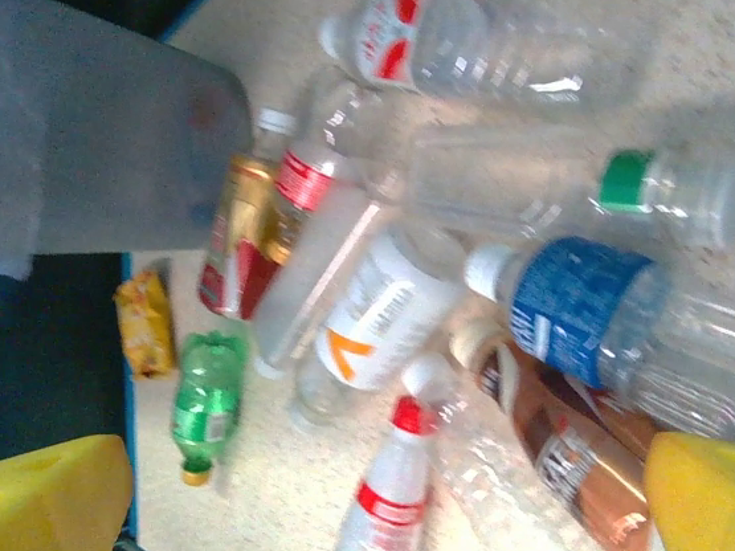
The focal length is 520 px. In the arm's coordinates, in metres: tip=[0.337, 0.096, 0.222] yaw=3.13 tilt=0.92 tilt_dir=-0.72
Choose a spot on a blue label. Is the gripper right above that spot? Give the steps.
Blue label: at (571, 289)
Going straight down, the gripper lands at: (662, 379)
Offset right in the image ≈ -0.034 m
Offset up in the image ≈ 0.037 m
Image right, in the arm's axes = (cos(yaw), sin(yaw)) = (cos(3.13), sin(3.13)) = (-1.000, 0.012)
Image up, in the arm's axes = (-sin(yaw), cos(yaw)) = (-0.012, -1.000)
Move = offset right · image right + offset up · image up = -0.034 · (-1.000, 0.012) + 0.037 · (-0.012, -1.000) = (0.034, -0.037) m
Goal = tip + move = (0.337, 0.096) + (0.034, -0.037) = (0.371, 0.059) m
Distance to move = √(0.034² + (-0.037)²) = 0.050 m
Lined up (within 0.02 m)? 0.050 ≥ 0.02, so no
